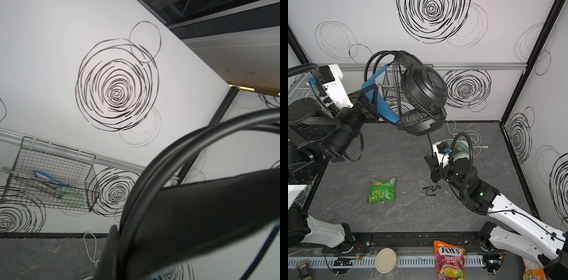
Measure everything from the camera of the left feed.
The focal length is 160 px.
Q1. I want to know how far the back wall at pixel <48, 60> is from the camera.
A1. About 454 millimetres

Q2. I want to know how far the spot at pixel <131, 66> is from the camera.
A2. About 568 millimetres

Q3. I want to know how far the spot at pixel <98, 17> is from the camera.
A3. About 466 millimetres

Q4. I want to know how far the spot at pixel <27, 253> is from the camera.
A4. About 574 millimetres

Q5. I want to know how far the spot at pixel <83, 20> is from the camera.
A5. About 453 millimetres

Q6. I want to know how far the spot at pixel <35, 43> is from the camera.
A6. About 426 millimetres

